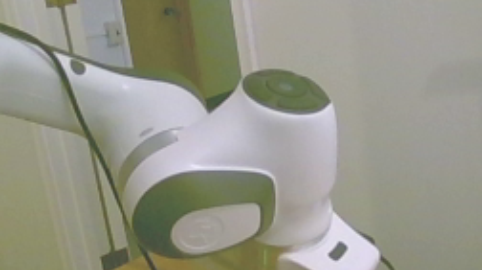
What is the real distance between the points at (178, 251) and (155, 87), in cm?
14.7
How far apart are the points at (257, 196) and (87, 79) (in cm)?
16.7
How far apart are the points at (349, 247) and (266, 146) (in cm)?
14.2
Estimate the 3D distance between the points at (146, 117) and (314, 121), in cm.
13.6
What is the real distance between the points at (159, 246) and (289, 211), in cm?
10.8
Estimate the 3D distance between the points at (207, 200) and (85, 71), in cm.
15.1
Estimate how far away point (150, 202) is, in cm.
54.7
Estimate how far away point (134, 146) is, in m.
0.583
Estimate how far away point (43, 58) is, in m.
0.568
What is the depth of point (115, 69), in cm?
63.0
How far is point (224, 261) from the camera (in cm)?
72.1
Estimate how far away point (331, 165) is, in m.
0.604
